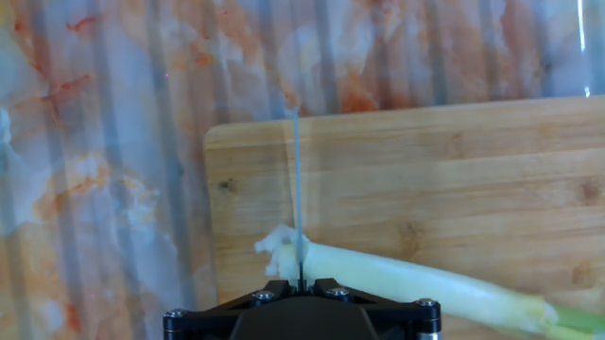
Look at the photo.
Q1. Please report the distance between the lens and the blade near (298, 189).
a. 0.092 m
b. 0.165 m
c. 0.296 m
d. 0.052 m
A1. c

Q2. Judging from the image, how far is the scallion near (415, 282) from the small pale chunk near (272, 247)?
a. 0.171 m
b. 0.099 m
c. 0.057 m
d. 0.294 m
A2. b

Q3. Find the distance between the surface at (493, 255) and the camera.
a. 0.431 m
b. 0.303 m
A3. b

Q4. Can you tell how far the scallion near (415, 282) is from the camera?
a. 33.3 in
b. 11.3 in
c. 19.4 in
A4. b

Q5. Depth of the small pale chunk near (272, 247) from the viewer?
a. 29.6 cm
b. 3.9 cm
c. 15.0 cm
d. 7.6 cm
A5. a

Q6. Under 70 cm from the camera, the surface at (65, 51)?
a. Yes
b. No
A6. a

